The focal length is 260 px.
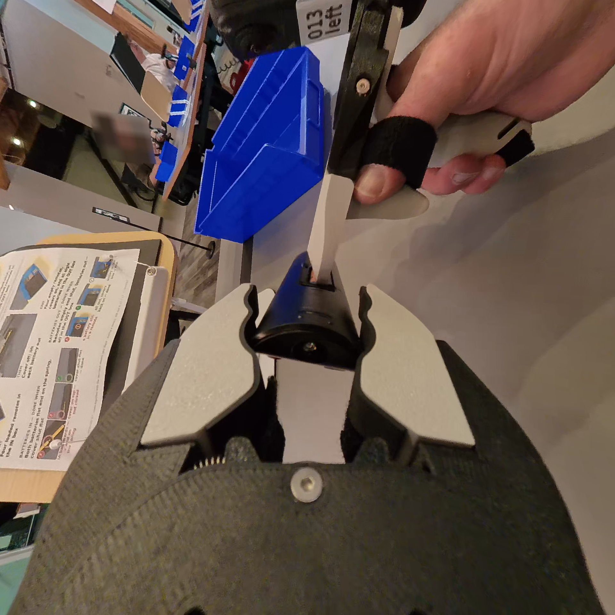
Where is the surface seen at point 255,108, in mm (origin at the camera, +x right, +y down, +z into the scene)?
(-97, -369, 479)

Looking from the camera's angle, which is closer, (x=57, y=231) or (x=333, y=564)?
(x=333, y=564)

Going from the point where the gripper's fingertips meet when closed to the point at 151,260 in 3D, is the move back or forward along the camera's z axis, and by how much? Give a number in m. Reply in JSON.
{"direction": "forward", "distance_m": 0.219}

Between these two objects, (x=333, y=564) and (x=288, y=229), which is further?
(x=288, y=229)

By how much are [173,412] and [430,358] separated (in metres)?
0.076

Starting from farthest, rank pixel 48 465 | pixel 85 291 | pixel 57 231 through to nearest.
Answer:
pixel 57 231, pixel 85 291, pixel 48 465

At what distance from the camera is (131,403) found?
68 millimetres

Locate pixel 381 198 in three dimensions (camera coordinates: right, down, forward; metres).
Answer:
(0.037, -0.055, 0.130)

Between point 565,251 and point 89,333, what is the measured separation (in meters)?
0.477

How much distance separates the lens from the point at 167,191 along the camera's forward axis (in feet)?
7.591

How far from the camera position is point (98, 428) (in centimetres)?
6.3

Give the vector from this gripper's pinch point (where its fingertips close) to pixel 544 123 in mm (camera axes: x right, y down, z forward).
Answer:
(171, -123, 44)

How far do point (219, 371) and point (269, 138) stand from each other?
58.4cm

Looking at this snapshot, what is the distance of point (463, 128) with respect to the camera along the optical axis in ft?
0.485

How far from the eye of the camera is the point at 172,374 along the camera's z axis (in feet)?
0.251

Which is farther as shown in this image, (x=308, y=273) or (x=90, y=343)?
(x=90, y=343)

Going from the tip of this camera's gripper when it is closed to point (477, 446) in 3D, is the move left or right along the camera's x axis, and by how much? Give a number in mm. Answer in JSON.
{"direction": "right", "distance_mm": 38}

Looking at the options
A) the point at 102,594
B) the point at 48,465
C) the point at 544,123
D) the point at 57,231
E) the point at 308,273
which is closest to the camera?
the point at 102,594

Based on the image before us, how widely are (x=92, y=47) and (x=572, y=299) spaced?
7.616 meters

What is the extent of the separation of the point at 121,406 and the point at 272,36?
210mm

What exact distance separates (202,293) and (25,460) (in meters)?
3.170

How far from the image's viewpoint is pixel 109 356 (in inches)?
12.66

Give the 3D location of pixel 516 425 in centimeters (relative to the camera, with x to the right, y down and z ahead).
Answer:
(5.1, 2.9, 6.3)

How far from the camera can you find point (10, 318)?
350 mm

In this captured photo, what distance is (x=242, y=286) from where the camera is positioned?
12.2 centimetres

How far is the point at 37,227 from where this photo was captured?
11.569 ft

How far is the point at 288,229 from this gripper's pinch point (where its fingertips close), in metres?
0.321
